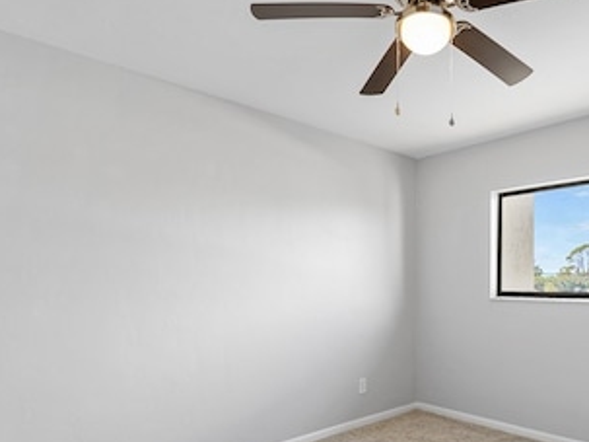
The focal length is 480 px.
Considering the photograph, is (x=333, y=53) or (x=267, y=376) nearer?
(x=333, y=53)

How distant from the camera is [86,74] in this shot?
292 centimetres

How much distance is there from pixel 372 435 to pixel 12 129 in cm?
281

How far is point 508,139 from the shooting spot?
3.58 metres

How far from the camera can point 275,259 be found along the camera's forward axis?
11.2 feet

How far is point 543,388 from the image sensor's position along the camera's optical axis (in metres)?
3.08

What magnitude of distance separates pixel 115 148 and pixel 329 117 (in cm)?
135

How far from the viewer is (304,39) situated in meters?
2.47

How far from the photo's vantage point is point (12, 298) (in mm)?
2585

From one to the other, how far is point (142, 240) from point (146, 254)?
0.08m

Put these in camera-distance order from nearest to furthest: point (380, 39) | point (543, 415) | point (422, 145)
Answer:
point (380, 39) → point (543, 415) → point (422, 145)

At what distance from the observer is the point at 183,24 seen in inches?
98.4

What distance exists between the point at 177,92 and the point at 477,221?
2.29m

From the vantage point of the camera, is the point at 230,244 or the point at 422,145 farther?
the point at 422,145

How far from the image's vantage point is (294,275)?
3499 millimetres

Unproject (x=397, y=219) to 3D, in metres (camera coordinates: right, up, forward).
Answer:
(0.93, 0.01, 4.17)

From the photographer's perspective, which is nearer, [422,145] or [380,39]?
[380,39]

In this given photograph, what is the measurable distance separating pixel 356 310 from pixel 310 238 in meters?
0.71

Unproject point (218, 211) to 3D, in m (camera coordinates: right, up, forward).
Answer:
(-0.42, 0.03, 3.23)

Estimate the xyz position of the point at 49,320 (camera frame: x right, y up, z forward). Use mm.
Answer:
(-1136, -515, 2657)

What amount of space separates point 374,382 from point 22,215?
2.58 m

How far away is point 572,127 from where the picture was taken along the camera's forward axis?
315cm

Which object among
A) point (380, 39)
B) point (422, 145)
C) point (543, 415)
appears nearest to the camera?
point (380, 39)
